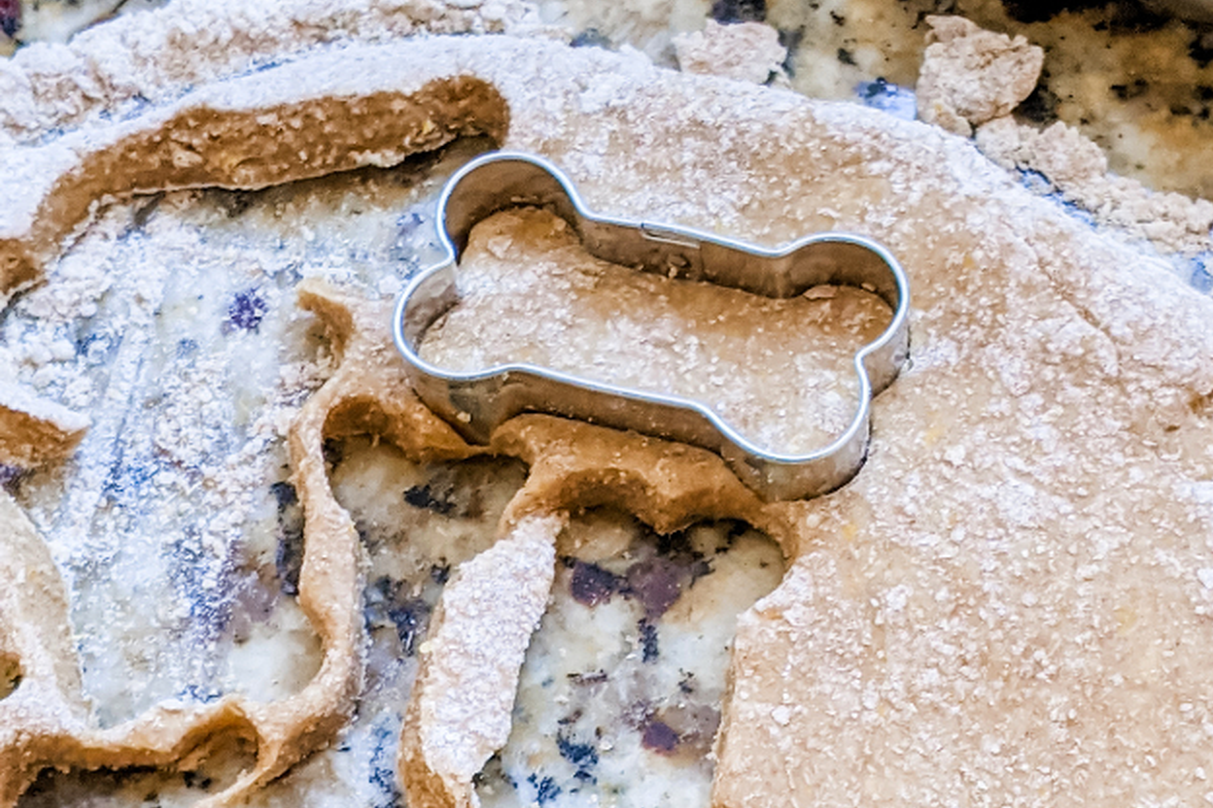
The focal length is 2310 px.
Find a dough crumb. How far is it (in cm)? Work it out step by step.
Position in the image: (972, 74)
Endpoints: (920, 94), (1042, 51)
Apparent span = √((1042 − 920)² + (94 − 51)²) = 129 px
Actual span ≈ 2.2 cm
Distance = focal length × actual span ÷ apparent span = 2310 × 2.2 ÷ 129 = 39.4 cm
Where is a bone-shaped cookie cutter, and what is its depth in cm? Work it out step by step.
Position in the image: (659, 259)
Endpoints: (411, 278), (897, 370)
Apparent span = √((897 − 411)² + (370 − 278)²) = 495 px
Actual span ≈ 7.6 cm
Distance = focal length × actual span ÷ apparent span = 2310 × 7.6 ÷ 495 = 35.5 cm
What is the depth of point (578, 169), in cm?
37.1
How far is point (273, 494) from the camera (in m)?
0.37
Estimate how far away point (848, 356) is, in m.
0.36
